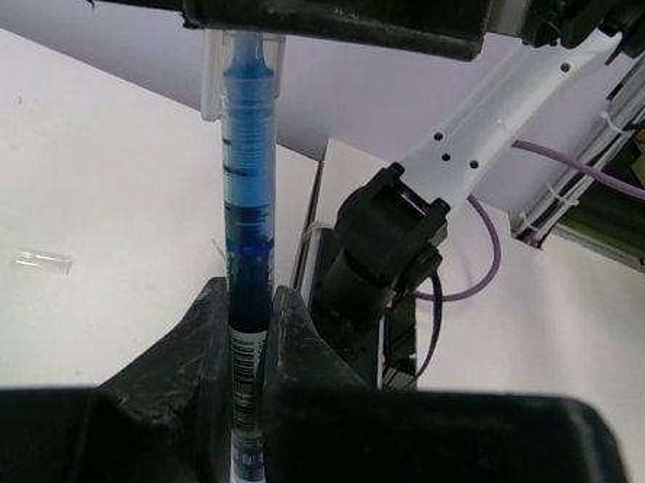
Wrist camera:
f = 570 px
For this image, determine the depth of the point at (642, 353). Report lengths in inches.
28.4 inches.
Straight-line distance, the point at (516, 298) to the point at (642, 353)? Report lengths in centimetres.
17.7 centimetres.
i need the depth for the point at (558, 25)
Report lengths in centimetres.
25.2 centimetres.
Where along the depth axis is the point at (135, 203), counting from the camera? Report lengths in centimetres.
54.4 centimetres.
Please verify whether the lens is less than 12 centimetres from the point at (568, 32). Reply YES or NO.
NO.
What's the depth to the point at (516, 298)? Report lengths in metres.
0.693 metres.
